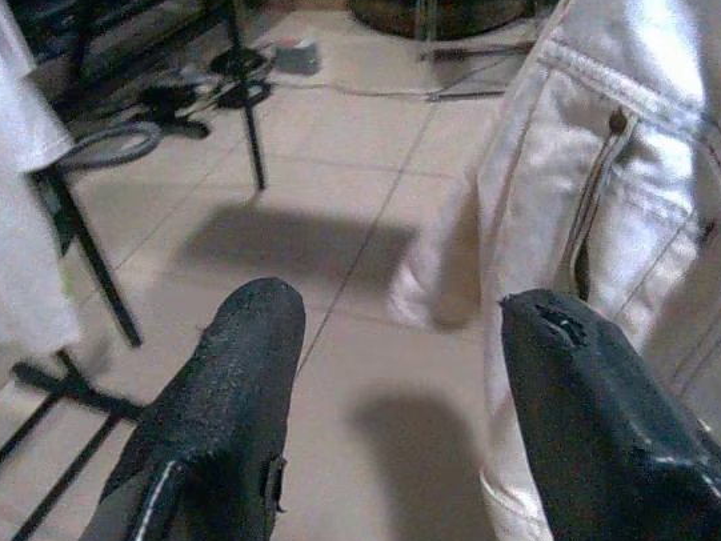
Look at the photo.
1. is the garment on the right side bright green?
No, it's an off-white colour.
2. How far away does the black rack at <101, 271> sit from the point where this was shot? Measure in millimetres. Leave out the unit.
886
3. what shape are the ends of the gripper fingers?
They taper to blunt, rounded tips.
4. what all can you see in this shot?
Two dark gripper fingers, a pale garment, white fabric at the left edge, thin black metal legs, some cables and a small grey box on a tiled floor.
